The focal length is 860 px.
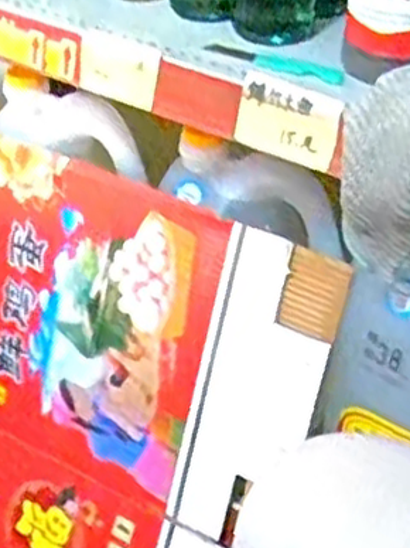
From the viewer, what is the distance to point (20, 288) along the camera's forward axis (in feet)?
2.774

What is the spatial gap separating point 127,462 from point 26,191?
0.886 ft

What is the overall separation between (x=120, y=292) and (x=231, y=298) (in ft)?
0.356

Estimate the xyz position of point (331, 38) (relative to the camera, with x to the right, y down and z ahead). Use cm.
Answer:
(10.0, -18.6, 66.3)

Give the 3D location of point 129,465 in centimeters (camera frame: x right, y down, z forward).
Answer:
(-6.9, 17.6, 83.1)

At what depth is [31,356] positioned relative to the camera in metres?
0.859

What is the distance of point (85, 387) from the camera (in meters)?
0.838

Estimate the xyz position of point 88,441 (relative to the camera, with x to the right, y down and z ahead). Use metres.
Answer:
(-0.110, 0.157, 0.848)

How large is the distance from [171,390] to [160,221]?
0.153 metres

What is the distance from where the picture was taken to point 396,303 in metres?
0.670

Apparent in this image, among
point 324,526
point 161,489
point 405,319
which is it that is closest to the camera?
point 324,526

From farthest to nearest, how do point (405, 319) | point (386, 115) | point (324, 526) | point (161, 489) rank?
point (161, 489)
point (405, 319)
point (386, 115)
point (324, 526)

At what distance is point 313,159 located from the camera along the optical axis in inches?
23.54

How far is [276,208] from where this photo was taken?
0.738 meters

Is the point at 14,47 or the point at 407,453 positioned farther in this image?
the point at 14,47

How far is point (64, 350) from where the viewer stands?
83.8 cm

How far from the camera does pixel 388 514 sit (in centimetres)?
43.2

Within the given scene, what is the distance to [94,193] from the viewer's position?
78.0 centimetres

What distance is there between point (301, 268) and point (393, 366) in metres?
0.106

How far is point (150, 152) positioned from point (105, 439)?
293 mm

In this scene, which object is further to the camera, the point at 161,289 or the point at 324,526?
the point at 161,289

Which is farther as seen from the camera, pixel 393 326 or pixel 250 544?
pixel 393 326

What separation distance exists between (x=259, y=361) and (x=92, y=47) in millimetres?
298
